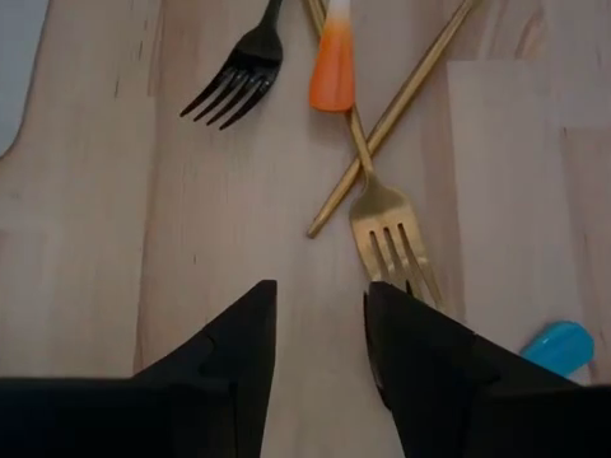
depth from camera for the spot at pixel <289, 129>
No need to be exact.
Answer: The camera is 0.19 metres from the spot at pixel <289, 129>.
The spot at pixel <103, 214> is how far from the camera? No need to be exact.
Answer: It's about 0.19 metres away.
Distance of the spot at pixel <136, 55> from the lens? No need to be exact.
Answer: I'd estimate 0.20 metres.
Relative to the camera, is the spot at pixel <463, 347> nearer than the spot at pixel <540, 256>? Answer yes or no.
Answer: yes
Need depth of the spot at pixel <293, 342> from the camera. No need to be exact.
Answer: Close to 0.17 metres.
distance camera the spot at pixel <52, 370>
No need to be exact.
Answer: Around 0.17 metres.
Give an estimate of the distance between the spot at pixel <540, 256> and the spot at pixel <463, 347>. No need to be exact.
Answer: About 0.13 metres.
